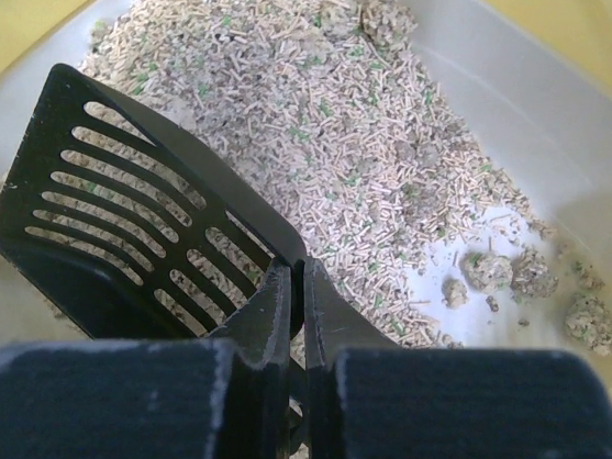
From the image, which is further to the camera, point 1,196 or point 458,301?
point 458,301

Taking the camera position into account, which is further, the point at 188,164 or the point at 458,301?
the point at 458,301

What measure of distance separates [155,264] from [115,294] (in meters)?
0.022

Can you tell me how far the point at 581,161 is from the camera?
222 millimetres

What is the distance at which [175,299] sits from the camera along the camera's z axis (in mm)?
187

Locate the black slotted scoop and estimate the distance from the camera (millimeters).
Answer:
(111, 219), 184 millimeters

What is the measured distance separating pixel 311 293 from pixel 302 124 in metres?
0.147

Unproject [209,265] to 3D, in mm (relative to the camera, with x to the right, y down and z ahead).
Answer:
(-42, 15, 185)

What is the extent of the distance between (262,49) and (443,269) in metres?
0.162

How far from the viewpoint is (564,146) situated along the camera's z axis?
0.226 metres

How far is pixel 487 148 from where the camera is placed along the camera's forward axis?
26.9 cm

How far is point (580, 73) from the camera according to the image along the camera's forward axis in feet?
0.604

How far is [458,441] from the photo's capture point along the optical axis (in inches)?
1.20

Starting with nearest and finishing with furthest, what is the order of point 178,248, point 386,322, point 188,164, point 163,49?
point 188,164 < point 178,248 < point 163,49 < point 386,322

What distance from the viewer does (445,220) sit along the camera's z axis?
263 millimetres

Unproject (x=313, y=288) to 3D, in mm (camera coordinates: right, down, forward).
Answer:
(2, 15, 114)

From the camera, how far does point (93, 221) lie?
0.583 ft

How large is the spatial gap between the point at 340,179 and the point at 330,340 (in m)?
0.175
